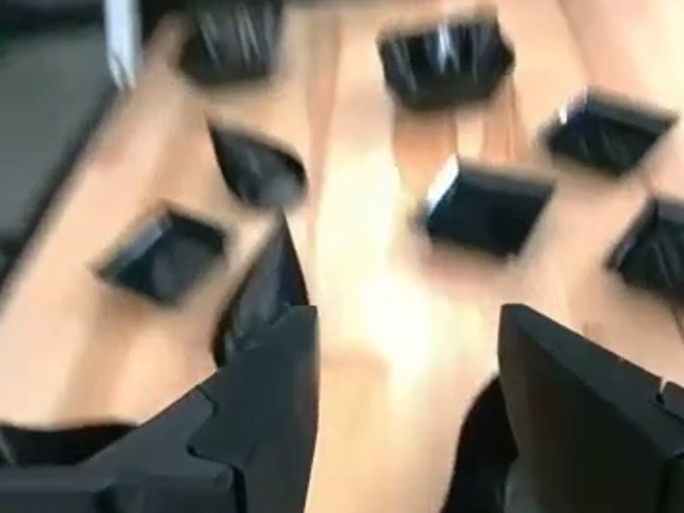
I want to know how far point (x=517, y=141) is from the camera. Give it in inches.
15.3 in.

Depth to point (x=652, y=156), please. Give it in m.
It's about 0.356 m away.

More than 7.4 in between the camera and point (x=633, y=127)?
Yep

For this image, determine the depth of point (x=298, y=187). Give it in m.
The depth is 0.390 m.

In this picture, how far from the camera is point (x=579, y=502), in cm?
The camera is 7.8 cm from point (x=579, y=502).

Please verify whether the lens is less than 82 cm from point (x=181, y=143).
Yep

